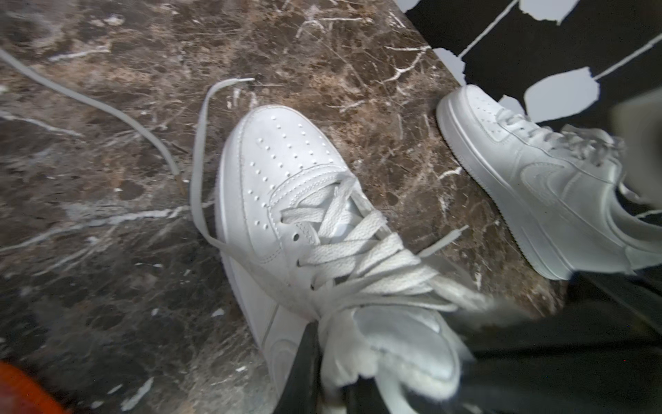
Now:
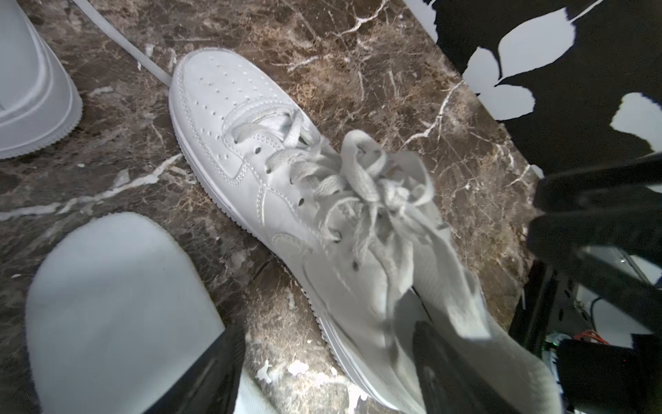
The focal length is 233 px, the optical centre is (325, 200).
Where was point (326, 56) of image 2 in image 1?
[371, 100]
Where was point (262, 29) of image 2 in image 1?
[320, 77]
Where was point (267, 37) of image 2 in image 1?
[324, 84]
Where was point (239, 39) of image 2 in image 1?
[302, 85]
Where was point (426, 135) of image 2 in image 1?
[458, 172]
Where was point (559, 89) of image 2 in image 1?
hidden
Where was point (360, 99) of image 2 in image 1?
[399, 138]
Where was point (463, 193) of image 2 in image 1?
[493, 228]
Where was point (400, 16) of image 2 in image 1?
[433, 66]
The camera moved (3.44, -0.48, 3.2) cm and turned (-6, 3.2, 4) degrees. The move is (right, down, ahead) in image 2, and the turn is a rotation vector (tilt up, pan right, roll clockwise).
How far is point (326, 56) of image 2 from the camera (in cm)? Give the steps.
Same point in image 1: (371, 100)
Lens distortion: small, but non-square pixels can throw off triangulation
Depth: about 27.8 cm
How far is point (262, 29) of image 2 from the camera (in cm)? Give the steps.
Same point in image 1: (320, 77)
Lens distortion: small, but non-square pixels can throw off triangulation
Depth: about 25.2 cm
